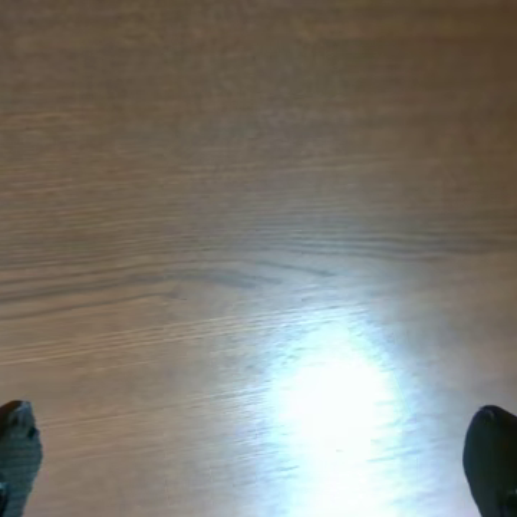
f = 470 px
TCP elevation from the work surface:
18 centimetres
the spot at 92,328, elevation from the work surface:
0 centimetres
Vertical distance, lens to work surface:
26 centimetres
